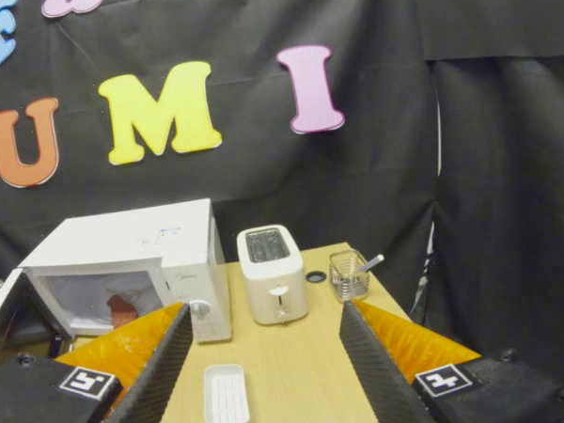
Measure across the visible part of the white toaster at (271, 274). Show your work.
Real size: about 11.7 cm
Edge pixels: (245, 279), (303, 268)
Size in the image = sqrt((303 - 245)^2 + (279 - 268)^2) = 59 px
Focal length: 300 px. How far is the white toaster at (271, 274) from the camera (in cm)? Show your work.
Distance = focal length * real size / size in the image = 300 * 11.7 / 59 = 59.5 cm
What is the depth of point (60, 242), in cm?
56.2
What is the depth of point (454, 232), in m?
0.944
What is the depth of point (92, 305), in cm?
59.9
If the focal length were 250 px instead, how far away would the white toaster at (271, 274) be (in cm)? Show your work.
Distance = focal length * real size / size in the image = 250 * 11.7 / 59 = 49.6 cm
